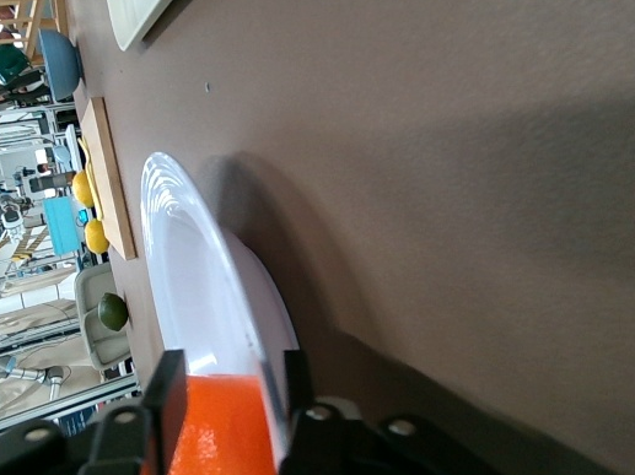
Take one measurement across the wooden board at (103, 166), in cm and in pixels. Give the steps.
Real size ≈ 23.9 cm
Edge pixels: (89, 101), (123, 257)
Apparent size = √((123 - 89)² + (257 - 101)²) = 160 px
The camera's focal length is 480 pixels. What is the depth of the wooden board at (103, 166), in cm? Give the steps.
Distance from the camera = focal length · real size / apparent size = 480 · 23.9 / 160 = 71.7 cm
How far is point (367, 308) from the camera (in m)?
0.156
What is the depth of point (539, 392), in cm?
10.1
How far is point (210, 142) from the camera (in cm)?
27.0
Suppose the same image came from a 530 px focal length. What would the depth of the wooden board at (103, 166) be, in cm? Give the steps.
Distance from the camera = focal length · real size / apparent size = 530 · 23.9 / 160 = 79.2 cm
